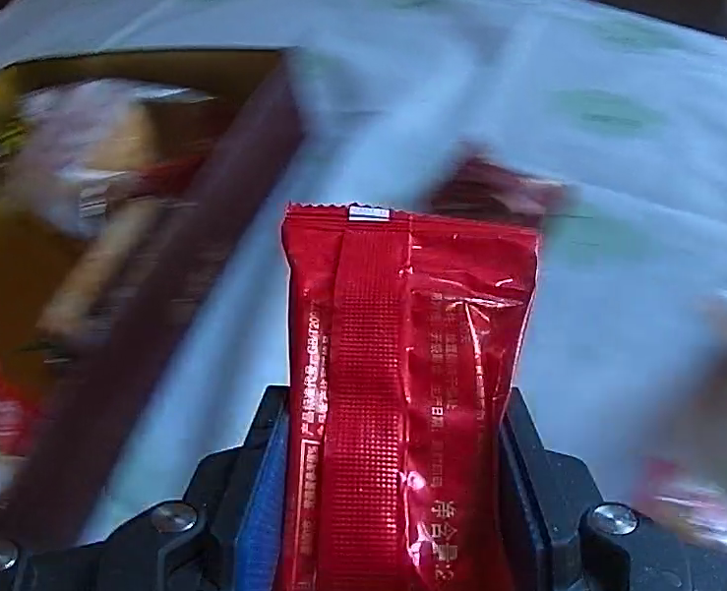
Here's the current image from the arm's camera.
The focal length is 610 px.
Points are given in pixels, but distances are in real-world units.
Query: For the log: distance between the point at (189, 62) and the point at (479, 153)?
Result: 7.5 inches
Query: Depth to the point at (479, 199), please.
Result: 10.8 inches
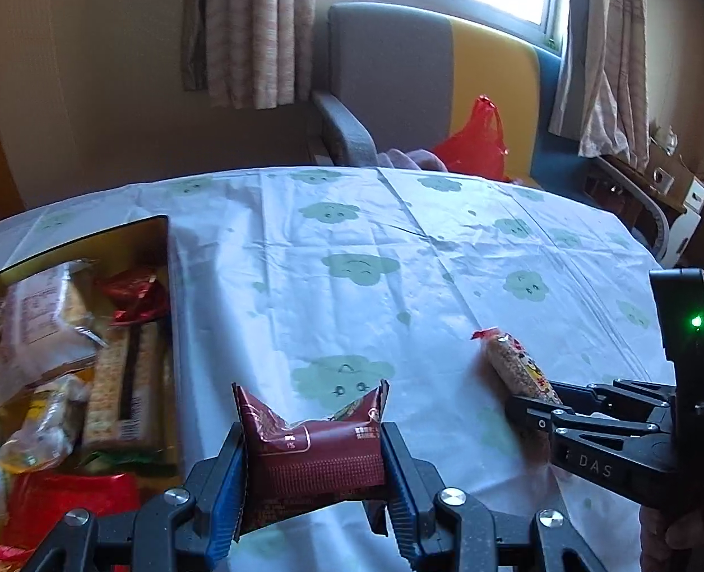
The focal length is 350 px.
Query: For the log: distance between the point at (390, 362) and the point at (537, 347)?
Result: 5.6 inches
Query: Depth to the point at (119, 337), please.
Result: 7.6 inches
